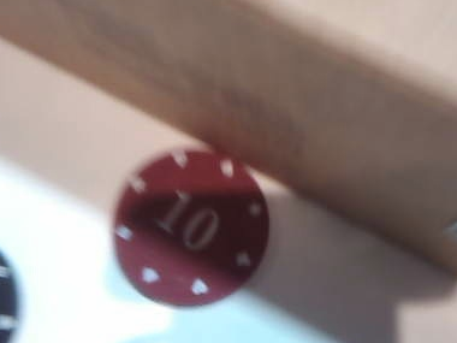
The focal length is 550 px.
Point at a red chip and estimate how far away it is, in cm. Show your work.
Location: (191, 225)
Edge pixels: (191, 149), (191, 306)
Size in the image = 306 - 149 = 157 px
Actual size ≈ 3.8 cm
Depth = focal length · actual size / size in the image = 550 · 3.8 / 157 = 13.3 cm
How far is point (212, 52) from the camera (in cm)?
8.8
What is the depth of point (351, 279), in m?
0.129
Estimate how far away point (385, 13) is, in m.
0.069
